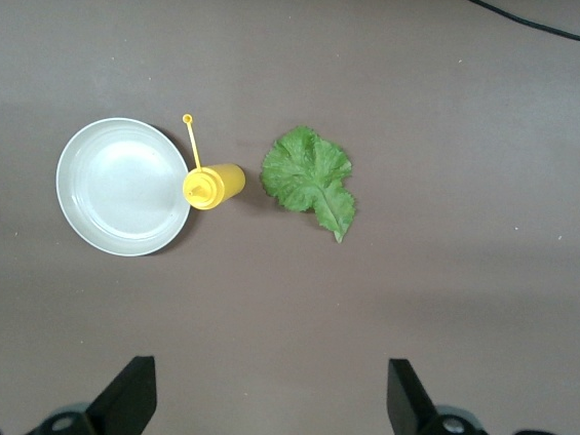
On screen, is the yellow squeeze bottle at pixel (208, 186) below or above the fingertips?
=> Above.
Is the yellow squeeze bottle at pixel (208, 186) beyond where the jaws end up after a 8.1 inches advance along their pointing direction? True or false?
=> True.
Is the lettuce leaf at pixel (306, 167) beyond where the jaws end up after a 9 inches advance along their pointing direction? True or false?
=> True.
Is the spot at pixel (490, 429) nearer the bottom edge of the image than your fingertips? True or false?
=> True.
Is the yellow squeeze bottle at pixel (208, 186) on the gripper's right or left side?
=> left
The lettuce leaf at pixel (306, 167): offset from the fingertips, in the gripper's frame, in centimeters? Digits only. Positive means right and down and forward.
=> (2.2, -9.1, 41.0)
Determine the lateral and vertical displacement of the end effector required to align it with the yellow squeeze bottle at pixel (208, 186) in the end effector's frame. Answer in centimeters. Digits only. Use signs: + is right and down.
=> (-8.6, -6.9)
